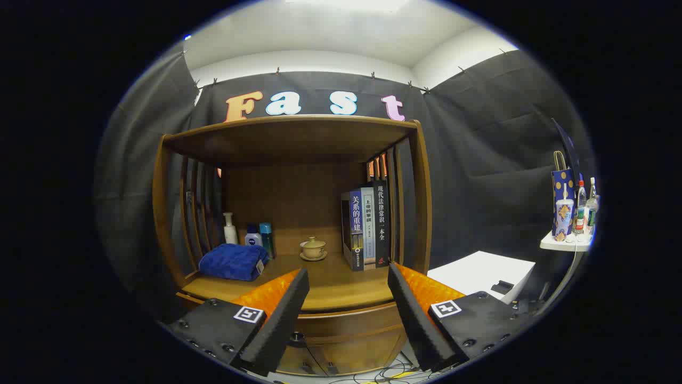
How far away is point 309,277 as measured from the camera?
0.40 metres

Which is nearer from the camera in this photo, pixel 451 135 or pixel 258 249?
pixel 258 249

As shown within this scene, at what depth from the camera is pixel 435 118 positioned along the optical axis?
1.17m

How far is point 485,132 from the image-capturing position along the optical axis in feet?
2.72

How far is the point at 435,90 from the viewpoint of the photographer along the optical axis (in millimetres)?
1135

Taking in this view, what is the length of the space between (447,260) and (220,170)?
1.46m

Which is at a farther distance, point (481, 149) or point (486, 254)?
point (481, 149)

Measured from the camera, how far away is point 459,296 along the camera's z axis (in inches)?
2.84

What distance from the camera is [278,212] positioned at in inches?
23.14

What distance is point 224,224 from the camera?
0.50 m

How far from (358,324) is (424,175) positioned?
14.63 inches

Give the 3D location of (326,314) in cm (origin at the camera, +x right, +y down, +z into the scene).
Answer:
(-3.7, 24.9, 25.7)

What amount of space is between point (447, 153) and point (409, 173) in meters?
0.51

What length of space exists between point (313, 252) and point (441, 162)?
1.14 metres

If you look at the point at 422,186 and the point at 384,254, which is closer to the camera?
the point at 422,186

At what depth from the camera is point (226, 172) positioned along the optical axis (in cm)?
54.5

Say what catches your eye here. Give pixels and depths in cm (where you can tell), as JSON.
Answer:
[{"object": "cup", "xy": [564, 217]}, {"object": "countertop", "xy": [341, 286], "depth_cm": 35.5}, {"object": "small dark knob", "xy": [295, 337]}, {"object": "wooden cabinet", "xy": [290, 159], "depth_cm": 53.7}, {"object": "folded blue towel", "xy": [233, 261], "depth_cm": 35.9}, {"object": "saucer", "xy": [313, 258], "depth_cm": 51.5}]

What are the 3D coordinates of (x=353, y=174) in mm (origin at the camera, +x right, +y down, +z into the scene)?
(28, -106, 655)
